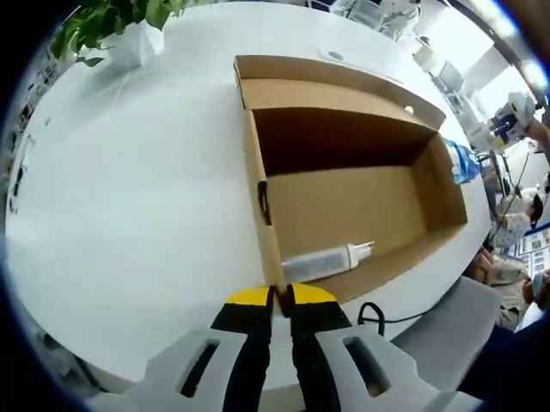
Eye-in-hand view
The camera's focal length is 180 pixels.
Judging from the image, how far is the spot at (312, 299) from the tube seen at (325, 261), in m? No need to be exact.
around 0.09 metres
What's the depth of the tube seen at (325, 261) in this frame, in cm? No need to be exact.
around 17 centimetres
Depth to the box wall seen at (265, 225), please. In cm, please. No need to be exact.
around 11 centimetres
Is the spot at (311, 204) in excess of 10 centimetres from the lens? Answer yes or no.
yes
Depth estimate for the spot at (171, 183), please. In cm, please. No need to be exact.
around 19 centimetres
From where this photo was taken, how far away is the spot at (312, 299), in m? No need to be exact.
around 0.08 metres
